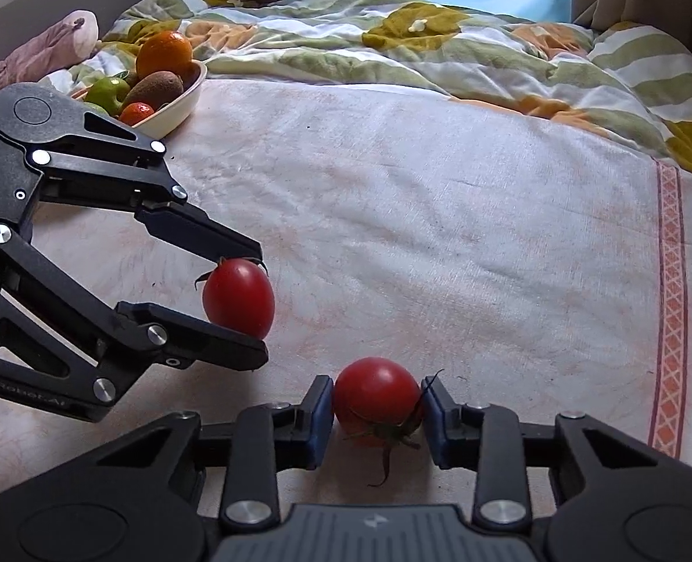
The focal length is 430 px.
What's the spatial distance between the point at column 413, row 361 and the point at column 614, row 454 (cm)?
roughly 11.2cm
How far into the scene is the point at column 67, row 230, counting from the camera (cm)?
roughly 27.5cm
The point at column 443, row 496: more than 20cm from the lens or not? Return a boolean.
false
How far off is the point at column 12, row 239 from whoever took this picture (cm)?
roughly 10.6cm
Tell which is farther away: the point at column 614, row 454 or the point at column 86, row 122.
the point at column 86, row 122
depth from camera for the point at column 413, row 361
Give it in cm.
roughly 17.8cm
